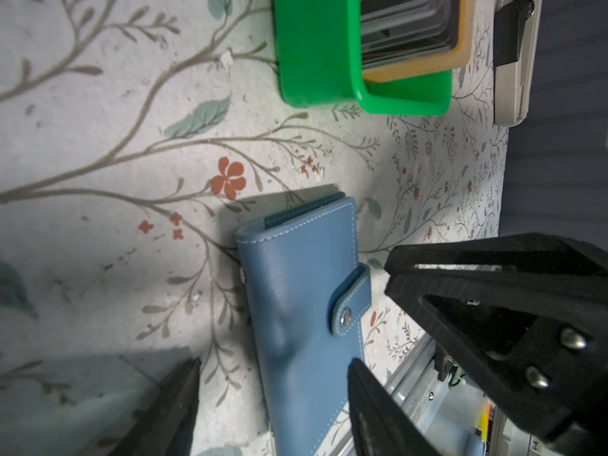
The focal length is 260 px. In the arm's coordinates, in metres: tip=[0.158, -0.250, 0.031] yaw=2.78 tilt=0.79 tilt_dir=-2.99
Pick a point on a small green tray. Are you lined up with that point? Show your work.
Small green tray: at (318, 26)
Going straight down, the gripper lands at: (236, 350)
Offset right in the picture ≈ 0.014 m
Offset up in the picture ≈ 0.113 m
Picture right, in the arm's axes = (cos(yaw), sin(yaw)) = (cos(2.78), sin(2.78)) = (-0.935, 0.354)
Picture up, in the arm's axes = (-sin(yaw), cos(yaw)) = (-0.354, -0.935)
Move = offset right × picture right + offset up × picture up = 0.014 × (-0.935, 0.354) + 0.113 × (-0.354, -0.935) = (-0.053, -0.101) m
Goal = tip + move = (0.158, -0.250) + (-0.053, -0.101) = (0.105, -0.351) m
Length of the move = √((-0.053)² + (-0.101)²) = 0.114 m
Lined up (within 0.02 m)? 0.114 ≥ 0.02, so no
